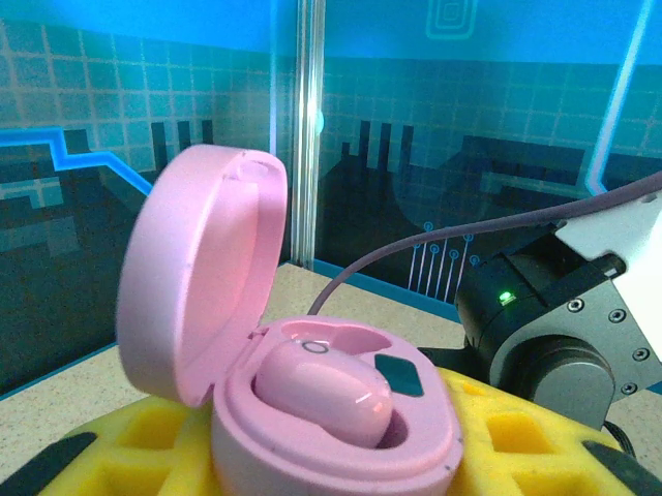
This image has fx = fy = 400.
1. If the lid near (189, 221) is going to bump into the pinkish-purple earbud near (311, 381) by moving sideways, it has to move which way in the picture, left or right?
right
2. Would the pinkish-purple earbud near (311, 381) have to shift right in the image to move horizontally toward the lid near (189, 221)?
no
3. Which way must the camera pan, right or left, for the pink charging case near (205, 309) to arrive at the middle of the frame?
left
